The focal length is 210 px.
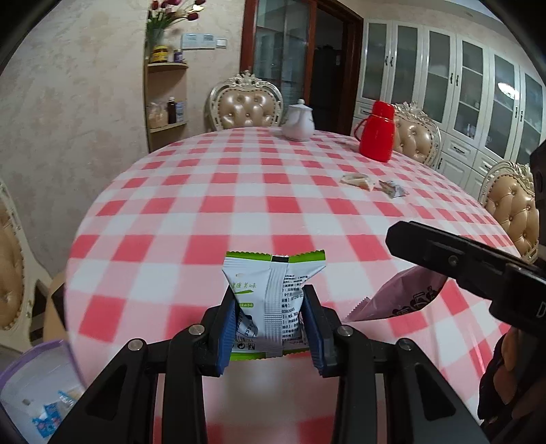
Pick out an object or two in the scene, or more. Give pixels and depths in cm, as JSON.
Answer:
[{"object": "beige packet", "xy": [358, 180], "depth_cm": 43.5}, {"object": "checked tablecloth", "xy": [239, 191], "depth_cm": 37.4}, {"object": "silvery packet", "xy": [392, 189], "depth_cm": 41.3}, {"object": "red flask", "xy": [377, 136], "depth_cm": 62.1}, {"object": "white teapot", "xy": [298, 124], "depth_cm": 66.8}]

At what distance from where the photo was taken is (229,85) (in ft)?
3.69

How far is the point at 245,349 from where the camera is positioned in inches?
4.12

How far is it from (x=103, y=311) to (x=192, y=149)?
0.56 metres

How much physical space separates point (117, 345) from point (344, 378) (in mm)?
193

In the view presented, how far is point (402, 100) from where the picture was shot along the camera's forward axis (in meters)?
1.48

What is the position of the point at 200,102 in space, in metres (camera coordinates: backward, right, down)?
(-1.122, -0.453, -0.875)

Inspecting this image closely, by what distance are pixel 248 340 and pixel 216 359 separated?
0.04 meters

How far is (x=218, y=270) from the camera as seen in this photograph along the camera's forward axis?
0.23m

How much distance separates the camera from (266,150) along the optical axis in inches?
23.44

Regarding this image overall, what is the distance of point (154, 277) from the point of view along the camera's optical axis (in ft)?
0.68

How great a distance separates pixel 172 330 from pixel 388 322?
21.1cm

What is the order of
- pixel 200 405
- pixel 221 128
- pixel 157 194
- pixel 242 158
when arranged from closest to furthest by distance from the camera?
pixel 200 405, pixel 157 194, pixel 242 158, pixel 221 128

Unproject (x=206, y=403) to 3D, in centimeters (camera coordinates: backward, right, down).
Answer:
(-11.6, -4.8, 12.6)

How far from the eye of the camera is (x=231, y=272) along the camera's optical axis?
0.12m

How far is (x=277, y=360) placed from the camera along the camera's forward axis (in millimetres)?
151

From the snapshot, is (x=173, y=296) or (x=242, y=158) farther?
(x=242, y=158)

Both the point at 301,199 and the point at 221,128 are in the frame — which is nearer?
the point at 301,199
